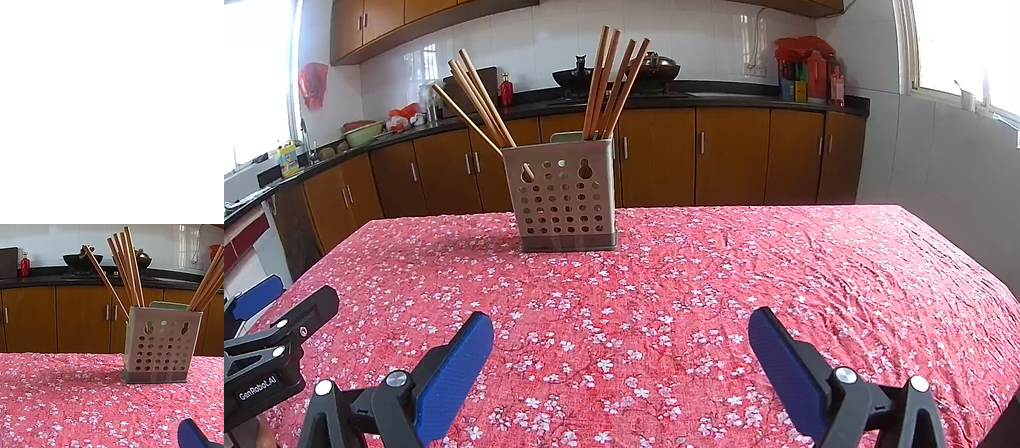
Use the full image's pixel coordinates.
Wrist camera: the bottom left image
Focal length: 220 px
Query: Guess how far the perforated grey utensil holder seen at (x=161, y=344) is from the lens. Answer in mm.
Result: 368 millimetres
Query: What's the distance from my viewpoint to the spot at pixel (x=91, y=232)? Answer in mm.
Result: 1795 millimetres
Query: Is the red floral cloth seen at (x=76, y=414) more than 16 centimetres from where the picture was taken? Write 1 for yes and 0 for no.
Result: 1
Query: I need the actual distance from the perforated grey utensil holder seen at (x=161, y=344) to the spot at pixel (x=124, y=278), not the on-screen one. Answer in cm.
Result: 12.8 centimetres
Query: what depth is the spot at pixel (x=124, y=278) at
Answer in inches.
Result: 12.6 inches
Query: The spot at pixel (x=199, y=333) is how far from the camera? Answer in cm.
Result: 163.2 centimetres
